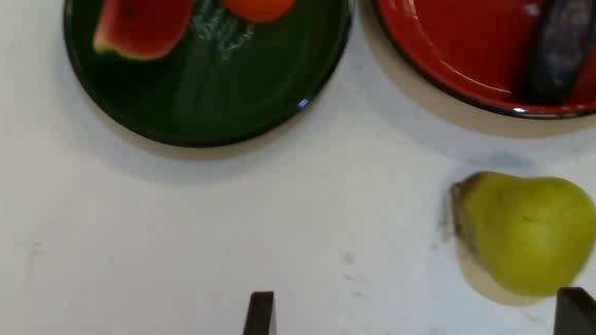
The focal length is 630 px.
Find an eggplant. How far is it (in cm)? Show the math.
Pixel: (568, 22)
Edge pixels: (538, 15), (595, 33)
Size in the image = sqrt((595 - 538)^2 + (33 - 15)^2) = 60 px
True size ≈ 4.1 cm
Distance = focal length * true size / size in the image = 630 * 4.1 / 60 = 43.0 cm
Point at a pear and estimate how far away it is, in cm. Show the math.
Pixel: (525, 231)
Edge pixels: (454, 230), (595, 243)
Size in the image = sqrt((595 - 454)^2 + (243 - 230)^2) = 142 px
True size ≈ 9.4 cm
Distance = focal length * true size / size in the image = 630 * 9.4 / 142 = 41.7 cm
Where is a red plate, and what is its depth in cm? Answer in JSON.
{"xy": [442, 33], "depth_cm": 48.3}
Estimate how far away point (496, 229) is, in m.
0.399
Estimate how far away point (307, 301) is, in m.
0.451
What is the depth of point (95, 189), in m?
0.485
